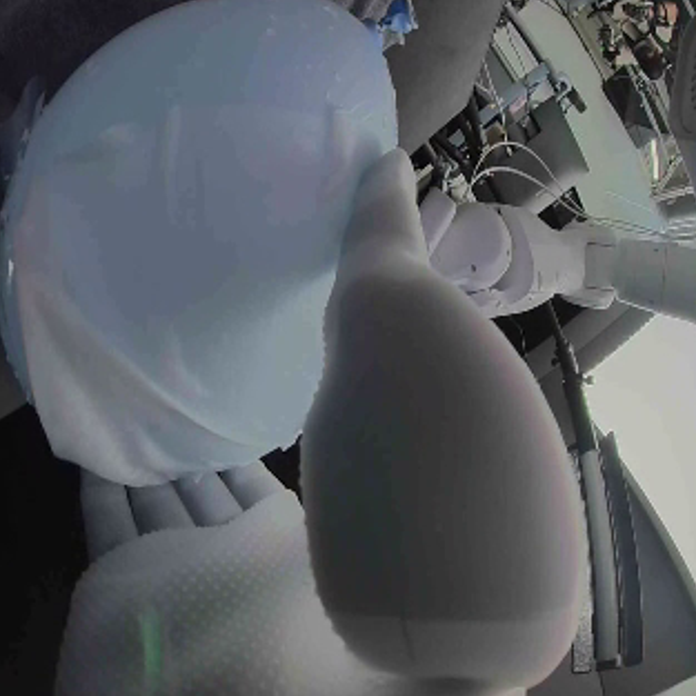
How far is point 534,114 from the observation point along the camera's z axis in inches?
40.76

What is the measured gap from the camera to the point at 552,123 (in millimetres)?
1008

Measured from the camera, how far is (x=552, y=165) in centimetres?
103.9

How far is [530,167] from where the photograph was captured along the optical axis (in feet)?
3.55

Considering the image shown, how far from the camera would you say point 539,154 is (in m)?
1.05

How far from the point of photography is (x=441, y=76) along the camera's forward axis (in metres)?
0.35
